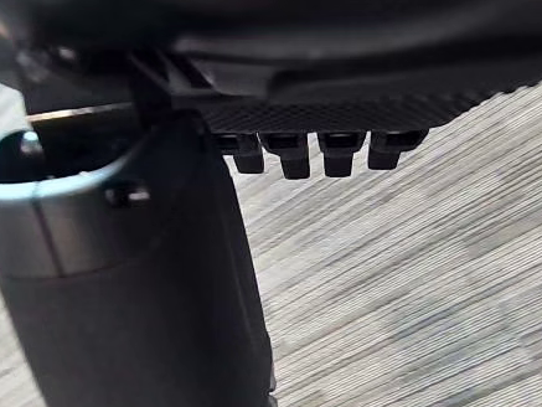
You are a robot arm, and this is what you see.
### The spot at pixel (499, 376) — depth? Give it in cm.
It's about 51.4 cm away.

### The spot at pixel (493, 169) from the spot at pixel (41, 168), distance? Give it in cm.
Looks like 64.9 cm.

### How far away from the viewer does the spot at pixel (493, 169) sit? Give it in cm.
That's 57.2 cm.

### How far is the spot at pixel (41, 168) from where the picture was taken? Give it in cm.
Roughly 5.0 cm.

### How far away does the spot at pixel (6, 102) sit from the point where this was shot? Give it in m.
I'd say 1.153 m.

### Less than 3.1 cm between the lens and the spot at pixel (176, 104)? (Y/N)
N

